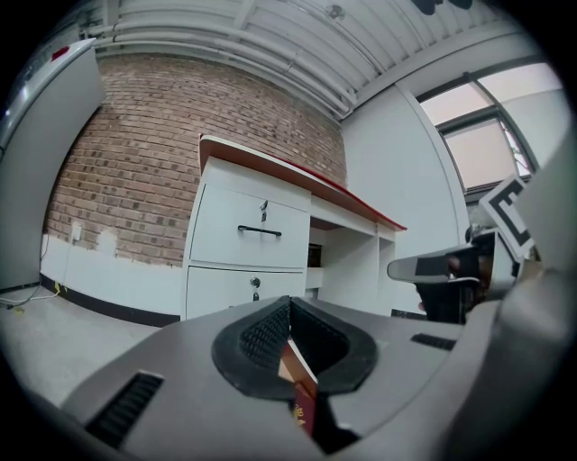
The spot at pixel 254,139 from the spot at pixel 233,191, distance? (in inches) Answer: About 38.2 in apart.
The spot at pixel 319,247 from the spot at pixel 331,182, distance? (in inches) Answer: About 30.3 in apart.
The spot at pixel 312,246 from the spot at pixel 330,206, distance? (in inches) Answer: About 26.3 in apart.
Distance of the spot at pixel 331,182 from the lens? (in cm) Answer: Roughly 40.7 cm from the viewpoint.
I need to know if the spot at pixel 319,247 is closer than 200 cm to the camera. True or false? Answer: true
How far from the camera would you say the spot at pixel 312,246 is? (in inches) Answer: The spot at pixel 312,246 sits about 44.9 in away.
